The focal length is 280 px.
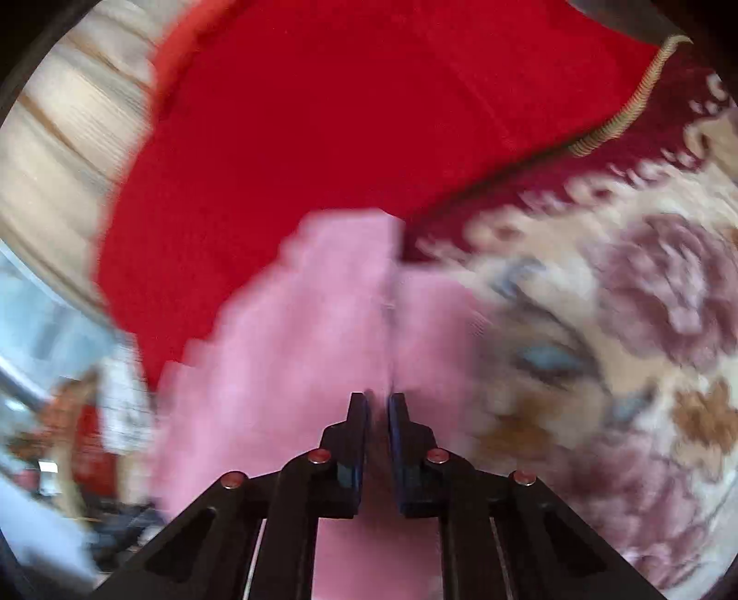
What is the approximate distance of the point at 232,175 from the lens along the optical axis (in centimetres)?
33.2

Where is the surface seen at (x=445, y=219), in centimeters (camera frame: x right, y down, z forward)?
(6.6, -9.7, 24.2)

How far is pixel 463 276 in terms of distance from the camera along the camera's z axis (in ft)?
0.64

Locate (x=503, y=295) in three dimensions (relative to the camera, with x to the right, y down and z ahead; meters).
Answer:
(0.082, -0.019, 0.165)

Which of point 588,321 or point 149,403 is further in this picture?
point 149,403

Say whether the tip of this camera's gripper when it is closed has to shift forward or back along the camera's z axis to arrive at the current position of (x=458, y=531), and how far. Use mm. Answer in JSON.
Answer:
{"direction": "back", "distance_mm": 78}

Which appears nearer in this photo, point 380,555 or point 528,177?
point 380,555

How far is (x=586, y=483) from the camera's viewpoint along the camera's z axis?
0.280 ft

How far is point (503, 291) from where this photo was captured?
0.17 metres

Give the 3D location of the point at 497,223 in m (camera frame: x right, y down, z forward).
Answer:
(0.099, -0.081, 0.200)

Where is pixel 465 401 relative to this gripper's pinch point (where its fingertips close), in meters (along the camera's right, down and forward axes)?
(0.049, 0.006, 0.017)

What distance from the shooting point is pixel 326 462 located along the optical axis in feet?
0.26

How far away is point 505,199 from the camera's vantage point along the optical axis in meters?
0.21

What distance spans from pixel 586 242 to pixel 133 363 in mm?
981

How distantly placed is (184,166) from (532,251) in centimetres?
51.3

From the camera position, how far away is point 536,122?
19.8 cm

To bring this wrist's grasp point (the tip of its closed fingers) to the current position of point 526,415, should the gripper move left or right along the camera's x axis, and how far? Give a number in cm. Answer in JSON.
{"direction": "right", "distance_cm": 7.6}

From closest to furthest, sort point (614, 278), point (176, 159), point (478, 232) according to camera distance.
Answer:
point (614, 278)
point (478, 232)
point (176, 159)

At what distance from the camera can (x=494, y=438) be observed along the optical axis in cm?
12.7

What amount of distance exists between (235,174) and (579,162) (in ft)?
1.39

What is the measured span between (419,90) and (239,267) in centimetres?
34.2

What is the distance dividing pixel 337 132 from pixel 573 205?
0.26m

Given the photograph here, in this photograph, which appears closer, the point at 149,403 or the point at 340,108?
the point at 340,108

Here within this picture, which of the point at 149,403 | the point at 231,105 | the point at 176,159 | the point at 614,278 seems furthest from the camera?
the point at 149,403

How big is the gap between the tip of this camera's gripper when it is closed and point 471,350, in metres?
0.07

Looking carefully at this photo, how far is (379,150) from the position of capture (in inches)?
10.49

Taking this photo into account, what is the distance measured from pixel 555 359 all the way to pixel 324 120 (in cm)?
33.3
